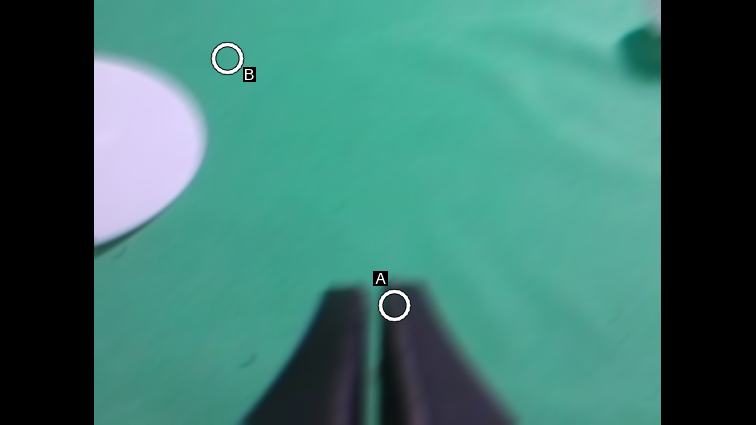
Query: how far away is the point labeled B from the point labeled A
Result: approx. 300 millimetres
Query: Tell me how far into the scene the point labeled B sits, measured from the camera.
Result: approx. 389 millimetres
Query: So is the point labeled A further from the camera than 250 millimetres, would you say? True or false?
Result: false
